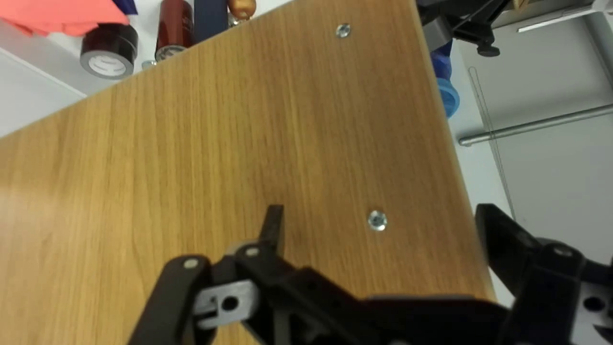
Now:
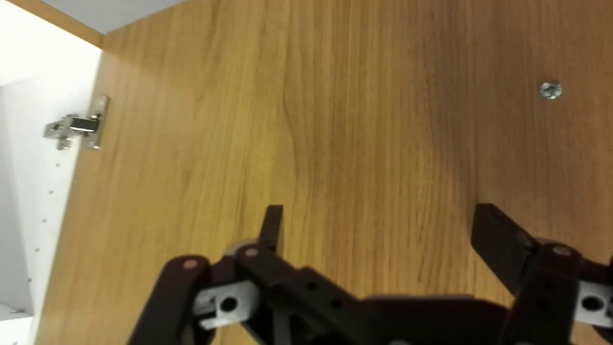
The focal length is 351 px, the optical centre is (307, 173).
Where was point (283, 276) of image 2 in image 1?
on the gripper
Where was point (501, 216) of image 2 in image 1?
on the gripper
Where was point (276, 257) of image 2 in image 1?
on the gripper
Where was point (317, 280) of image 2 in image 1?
on the gripper
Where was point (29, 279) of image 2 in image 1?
out of view
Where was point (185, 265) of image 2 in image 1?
on the gripper
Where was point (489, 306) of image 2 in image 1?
on the gripper
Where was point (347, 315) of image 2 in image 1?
on the gripper
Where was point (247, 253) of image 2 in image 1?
on the gripper
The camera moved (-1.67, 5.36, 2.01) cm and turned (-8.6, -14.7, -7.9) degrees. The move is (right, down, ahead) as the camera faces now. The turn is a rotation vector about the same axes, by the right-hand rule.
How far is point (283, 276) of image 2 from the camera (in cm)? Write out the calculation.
In image 1: it moves with the camera, so can't triangulate
Depth: about 9.8 cm
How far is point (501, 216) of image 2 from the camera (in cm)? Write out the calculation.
In image 1: it moves with the camera, so can't triangulate
Depth: about 14.0 cm
